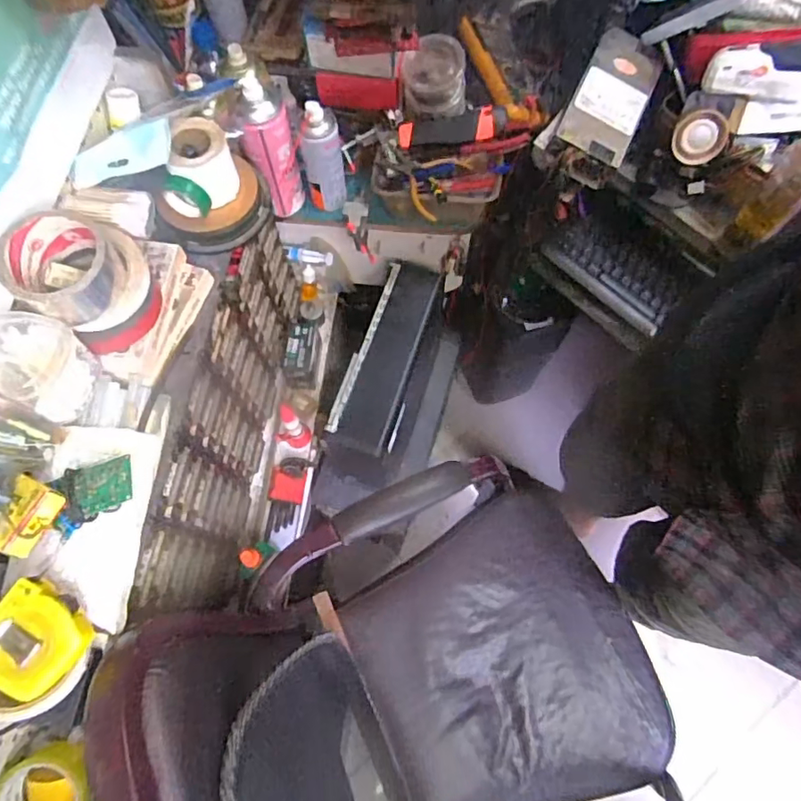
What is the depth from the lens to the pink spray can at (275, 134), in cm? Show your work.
Opposite edges: (251, 68), (284, 218)
True size across the line of sight ≈ 20.3 cm
Size in pixels = √((284 − 251)² + (218 − 68)²) = 154 px
Focal length ≈ 550 px
Depth = focal length × true size ÷ size in pixels = 550 × 20.3 ÷ 154 = 72.5 cm
